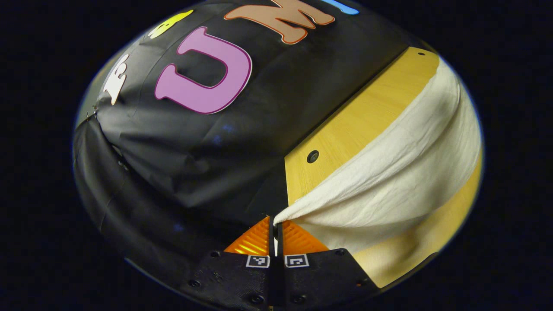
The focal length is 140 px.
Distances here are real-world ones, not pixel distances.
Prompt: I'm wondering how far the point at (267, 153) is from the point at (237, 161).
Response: Approx. 12 centimeters

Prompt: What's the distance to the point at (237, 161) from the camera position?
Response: Approx. 53 centimeters

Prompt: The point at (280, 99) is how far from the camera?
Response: Approx. 42 centimeters

